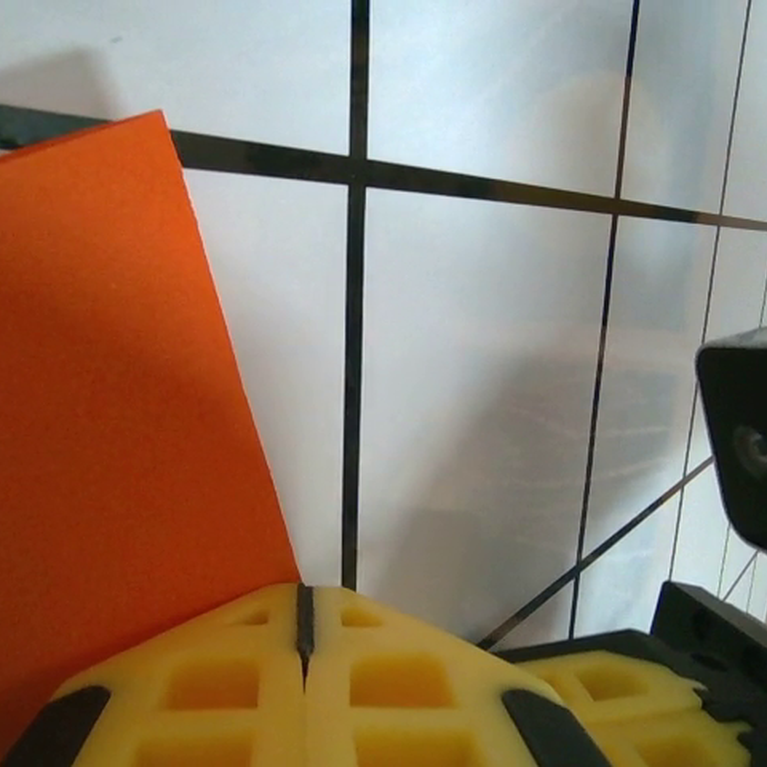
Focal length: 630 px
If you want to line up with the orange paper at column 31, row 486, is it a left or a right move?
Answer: left
